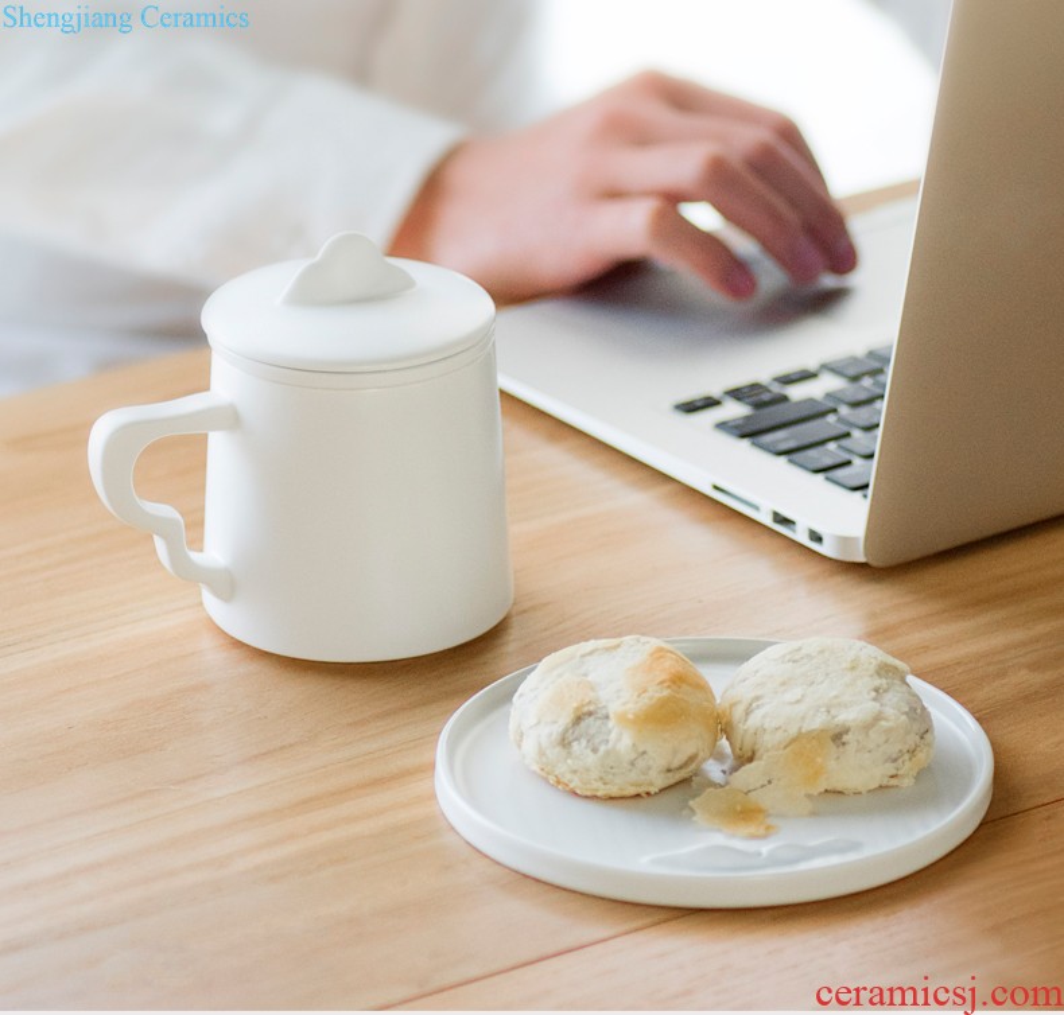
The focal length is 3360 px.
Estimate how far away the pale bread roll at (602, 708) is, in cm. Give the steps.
Endpoints: (508, 720), (720, 721)
True span ≈ 5.6 cm
Apparent span = √((720 − 508)² + (721 − 720)²) = 212 px
Depth = focal length × true span ÷ apparent span = 3360 × 5.6 ÷ 212 = 88.8 cm
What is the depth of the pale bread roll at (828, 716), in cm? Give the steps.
Endpoints: (721, 716), (931, 717)
True span ≈ 5.6 cm
Apparent span = √((931 − 721)² + (717 − 716)²) = 210 px
Depth = focal length × true span ÷ apparent span = 3360 × 5.6 ÷ 210 = 89.6 cm
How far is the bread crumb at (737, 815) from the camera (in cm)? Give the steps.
Endpoints: (692, 800), (775, 830)
True span ≈ 2.3 cm
Apparent span = √((775 − 692)² + (830 − 800)²) = 88 px
Depth = focal length × true span ÷ apparent span = 3360 × 2.3 ÷ 88 = 87.8 cm
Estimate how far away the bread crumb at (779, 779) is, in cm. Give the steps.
Endpoints: (733, 788), (828, 736)
True span ≈ 2.9 cm
Apparent span = √((828 − 733)² + (788 − 736)²) = 108 px
Depth = focal length × true span ÷ apparent span = 3360 × 2.9 ÷ 108 = 90.2 cm
